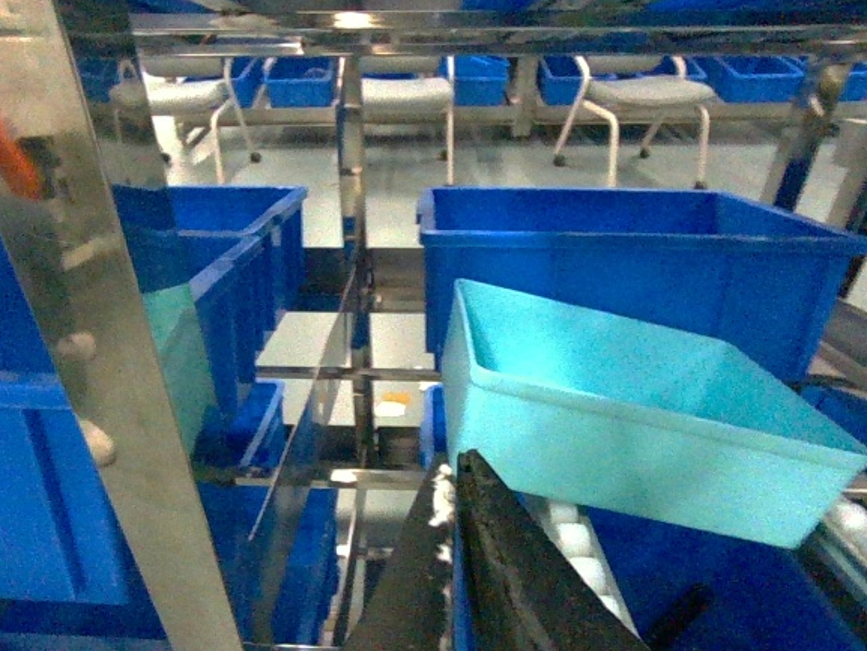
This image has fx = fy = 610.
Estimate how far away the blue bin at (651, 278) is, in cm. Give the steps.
Physical size ≈ 45.9 cm
Edges: (426, 262), (835, 292)
Size in the image = √((835 − 426)² + (292 − 262)²) = 410 px
Depth = focal length × physical size ÷ size in the image = 610 × 45.9 ÷ 410 = 68.3 cm
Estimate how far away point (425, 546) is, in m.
0.07
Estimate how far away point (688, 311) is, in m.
0.69
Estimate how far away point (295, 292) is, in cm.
97.8
